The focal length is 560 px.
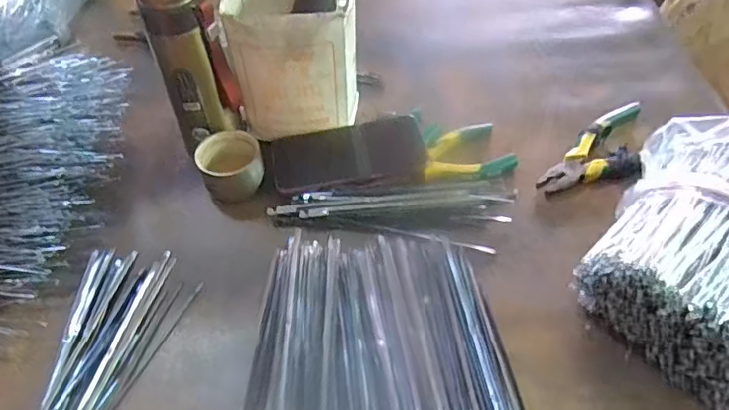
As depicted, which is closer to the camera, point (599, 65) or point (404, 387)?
point (404, 387)

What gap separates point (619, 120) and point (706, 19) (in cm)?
59.2

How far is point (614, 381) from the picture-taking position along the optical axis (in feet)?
1.473

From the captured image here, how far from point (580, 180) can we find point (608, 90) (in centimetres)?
14.5

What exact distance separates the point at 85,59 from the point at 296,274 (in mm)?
358

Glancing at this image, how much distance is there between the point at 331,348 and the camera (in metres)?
0.441

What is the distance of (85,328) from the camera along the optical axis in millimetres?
469

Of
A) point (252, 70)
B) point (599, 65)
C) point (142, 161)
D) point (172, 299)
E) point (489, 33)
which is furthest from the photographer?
point (489, 33)

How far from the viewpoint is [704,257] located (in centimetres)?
41.4

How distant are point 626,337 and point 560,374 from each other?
60 mm

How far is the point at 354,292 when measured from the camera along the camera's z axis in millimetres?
472

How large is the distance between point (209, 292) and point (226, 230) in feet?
0.237

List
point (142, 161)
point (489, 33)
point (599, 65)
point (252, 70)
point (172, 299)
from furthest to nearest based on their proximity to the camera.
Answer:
point (489, 33) → point (599, 65) → point (142, 161) → point (252, 70) → point (172, 299)

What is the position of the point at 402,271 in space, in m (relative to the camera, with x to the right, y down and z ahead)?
(0.031, 0.056, 0.487)

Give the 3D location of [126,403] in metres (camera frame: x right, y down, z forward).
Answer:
(-0.188, 0.156, 0.436)

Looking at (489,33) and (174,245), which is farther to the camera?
(489,33)

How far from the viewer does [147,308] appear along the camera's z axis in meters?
0.489

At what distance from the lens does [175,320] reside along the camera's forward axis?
483 mm

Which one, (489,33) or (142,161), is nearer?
(142,161)

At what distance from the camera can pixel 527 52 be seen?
71.0 cm

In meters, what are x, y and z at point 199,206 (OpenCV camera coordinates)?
(-0.170, 0.002, 0.571)

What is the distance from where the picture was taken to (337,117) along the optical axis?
0.594 meters

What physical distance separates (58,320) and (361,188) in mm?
303
